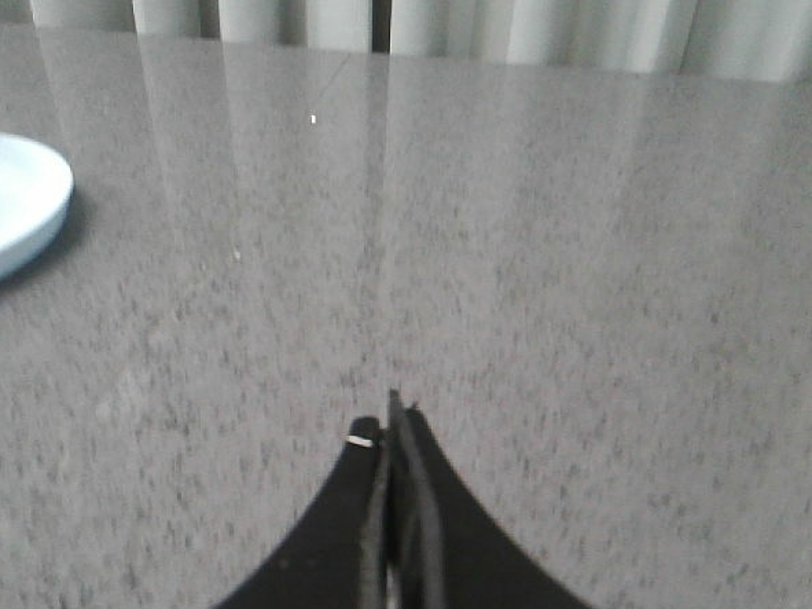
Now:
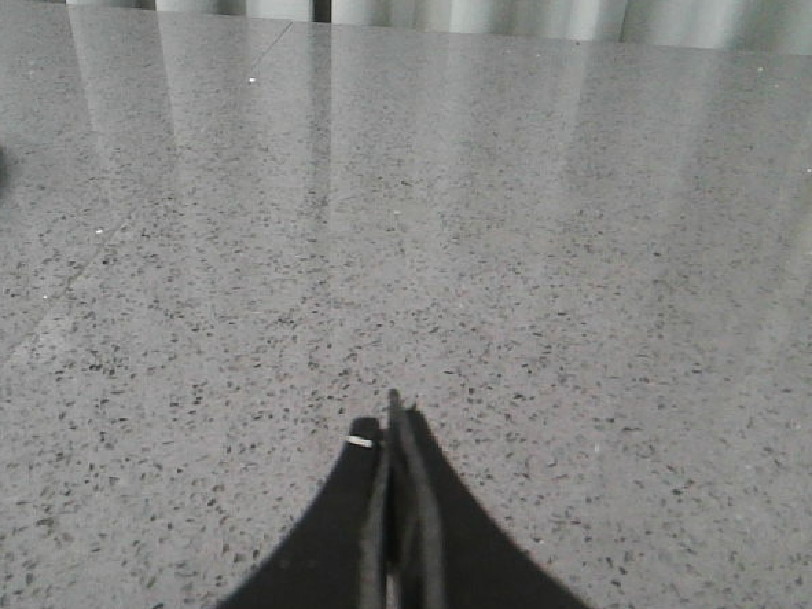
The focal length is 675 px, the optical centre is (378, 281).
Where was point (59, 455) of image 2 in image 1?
[140, 513]
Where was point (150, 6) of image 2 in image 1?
[215, 34]
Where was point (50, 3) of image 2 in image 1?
[121, 32]
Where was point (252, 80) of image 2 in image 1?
[313, 119]
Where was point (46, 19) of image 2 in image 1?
[118, 51]
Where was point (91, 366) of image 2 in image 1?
[167, 423]
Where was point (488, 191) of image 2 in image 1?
[544, 244]
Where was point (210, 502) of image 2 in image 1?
hidden
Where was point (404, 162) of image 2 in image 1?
[460, 211]
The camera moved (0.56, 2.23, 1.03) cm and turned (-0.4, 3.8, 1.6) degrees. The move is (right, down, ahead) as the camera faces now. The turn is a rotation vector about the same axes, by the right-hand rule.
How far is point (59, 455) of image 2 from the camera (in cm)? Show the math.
In image 1: (140, 513)
Lens distortion: small
Corrected for the turn = (140, 513) rotated by (0.4, -3.8, -1.6) degrees = (96, 521)
Parallax in y = 521 - 455 = 66 px
Pixels from centre = 521 - 281 = 240 px
Depth = (focal length * move down - pixels from centre * move ahead) / parallax = (675 * 2.23 - 240 * 1.03) / 66 = (1505.25 - 247.2) / 66 = 1258.05 / 66 = 19.1 cm
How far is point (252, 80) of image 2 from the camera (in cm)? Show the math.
In image 1: (313, 119)
Lens distortion: small
Corrected for the turn = (313, 119) rotated by (0.4, -3.8, -1.6) degrees = (263, 115)
Parallax in y = 115 - 80 = 35 px
Pixels from centre = 115 - 281 = -166 px
Depth = (focal length * move down - pixels from centre * move ahead) / parallax = (675 * 2.23 - (-166) * 1.03) / 35 = (1505.25 - (-170.98)) / 35 = 1676.23 / 35 = 47.9 cm
